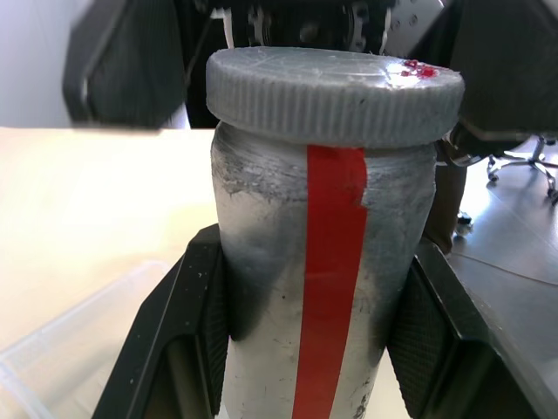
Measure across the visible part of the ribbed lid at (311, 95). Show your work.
Actual span: about 4.3 cm
Endpoints: (207, 88), (458, 107)
Apparent span = sqrt((458 - 207)^2 + (107 - 88)^2) = 252 px
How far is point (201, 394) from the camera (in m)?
0.064
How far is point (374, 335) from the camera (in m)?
0.074
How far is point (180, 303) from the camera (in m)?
0.063
